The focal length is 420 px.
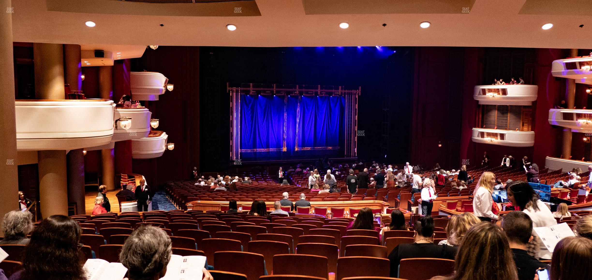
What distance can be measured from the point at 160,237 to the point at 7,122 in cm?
471

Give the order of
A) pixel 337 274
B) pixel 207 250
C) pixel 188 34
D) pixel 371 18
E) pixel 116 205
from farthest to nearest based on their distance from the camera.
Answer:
pixel 116 205 > pixel 188 34 > pixel 371 18 > pixel 207 250 > pixel 337 274

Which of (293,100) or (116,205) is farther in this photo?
(293,100)

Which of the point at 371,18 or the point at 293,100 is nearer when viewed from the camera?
the point at 371,18

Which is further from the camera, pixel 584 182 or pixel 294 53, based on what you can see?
pixel 294 53

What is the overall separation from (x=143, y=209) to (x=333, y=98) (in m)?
15.5

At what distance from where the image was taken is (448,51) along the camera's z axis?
22.6 m

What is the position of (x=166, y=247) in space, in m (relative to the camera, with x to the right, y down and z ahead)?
(-0.64, 0.53, 2.08)

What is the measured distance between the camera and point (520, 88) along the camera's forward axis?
19.9 meters

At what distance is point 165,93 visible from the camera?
19.5 m

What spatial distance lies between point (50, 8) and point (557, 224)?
6.36 meters

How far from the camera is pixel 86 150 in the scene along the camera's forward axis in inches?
531

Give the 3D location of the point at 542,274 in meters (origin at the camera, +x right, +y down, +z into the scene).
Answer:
(1.44, 0.78, 2.46)

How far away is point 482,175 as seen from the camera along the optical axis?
471 cm

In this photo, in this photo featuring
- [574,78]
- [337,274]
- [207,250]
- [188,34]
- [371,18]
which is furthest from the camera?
[574,78]

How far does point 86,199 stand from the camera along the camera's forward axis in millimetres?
13922

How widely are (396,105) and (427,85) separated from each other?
1.92 metres

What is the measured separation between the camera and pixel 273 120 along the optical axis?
24.0 m

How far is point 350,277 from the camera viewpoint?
287 centimetres

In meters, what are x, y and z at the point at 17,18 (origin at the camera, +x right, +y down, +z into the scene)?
(-4.04, -1.76, 6.12)

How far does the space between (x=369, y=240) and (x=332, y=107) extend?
20.8m

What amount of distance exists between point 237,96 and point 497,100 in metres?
13.1

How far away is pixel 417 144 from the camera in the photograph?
2292cm
